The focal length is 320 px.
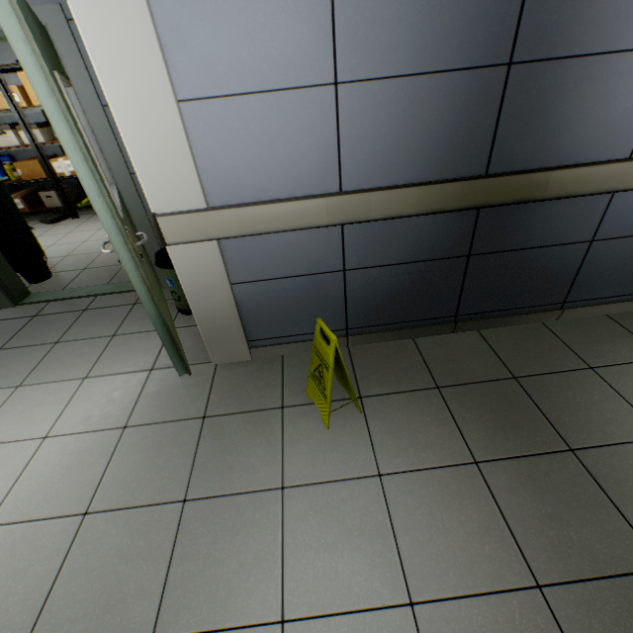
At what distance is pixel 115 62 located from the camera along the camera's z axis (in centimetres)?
133

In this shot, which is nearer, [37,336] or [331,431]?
[331,431]

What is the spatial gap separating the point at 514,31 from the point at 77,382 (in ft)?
10.9

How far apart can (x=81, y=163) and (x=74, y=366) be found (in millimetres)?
1746

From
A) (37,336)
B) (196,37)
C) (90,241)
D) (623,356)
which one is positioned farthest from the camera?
(90,241)

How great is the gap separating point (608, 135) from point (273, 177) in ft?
5.92

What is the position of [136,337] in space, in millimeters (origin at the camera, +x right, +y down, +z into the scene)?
(-1554, 184, 2740)

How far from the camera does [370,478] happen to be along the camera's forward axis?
162cm

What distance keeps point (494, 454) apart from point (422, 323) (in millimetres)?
984

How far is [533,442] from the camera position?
1.69 meters

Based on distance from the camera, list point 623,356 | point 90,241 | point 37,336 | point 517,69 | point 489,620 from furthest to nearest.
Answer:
point 90,241
point 37,336
point 623,356
point 517,69
point 489,620

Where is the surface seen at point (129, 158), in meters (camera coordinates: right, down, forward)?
(-1.57, -1.32, 2.66)

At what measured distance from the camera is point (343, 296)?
216 centimetres

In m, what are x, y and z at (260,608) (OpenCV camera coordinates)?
(-0.22, 1.16, 1.25)

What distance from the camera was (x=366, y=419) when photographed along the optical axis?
189 centimetres

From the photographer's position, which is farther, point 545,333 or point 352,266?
point 545,333

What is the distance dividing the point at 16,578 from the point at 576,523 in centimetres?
248

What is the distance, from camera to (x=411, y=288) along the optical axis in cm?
217

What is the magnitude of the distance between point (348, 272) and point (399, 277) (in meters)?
0.35

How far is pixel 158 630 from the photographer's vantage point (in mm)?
1227

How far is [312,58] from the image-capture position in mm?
1398

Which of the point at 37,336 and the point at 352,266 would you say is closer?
the point at 352,266

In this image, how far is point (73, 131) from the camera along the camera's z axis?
136 centimetres
